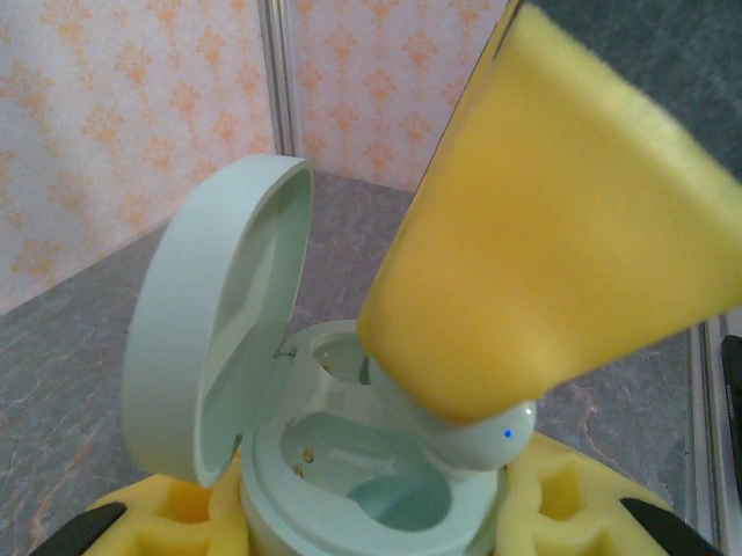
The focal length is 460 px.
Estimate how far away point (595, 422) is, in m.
0.41
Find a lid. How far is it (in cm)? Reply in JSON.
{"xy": [197, 315], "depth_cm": 5.2}
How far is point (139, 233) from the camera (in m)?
0.68
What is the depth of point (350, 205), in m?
0.75
